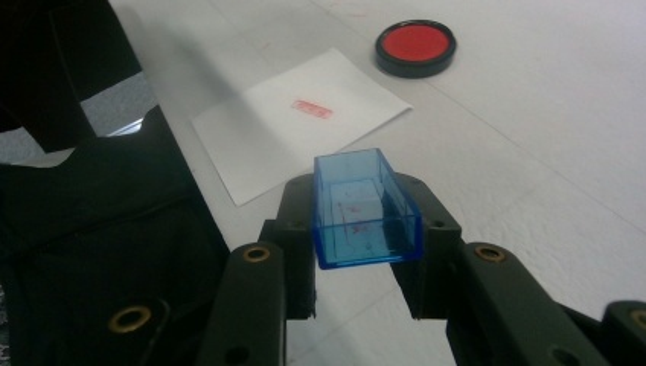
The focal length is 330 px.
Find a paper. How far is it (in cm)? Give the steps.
Position in the image: (317, 107)
Opposite edges: (214, 163), (370, 80)
Size in pixels = √((370 − 214)² + (163 − 80)²) = 177 px
Physical size ≈ 14.7 cm
Distance = focal length × physical size / size in pixels = 330 × 14.7 / 177 = 27.4 cm
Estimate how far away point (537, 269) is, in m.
0.178
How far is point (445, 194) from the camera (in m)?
0.212
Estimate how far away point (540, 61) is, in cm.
27.2
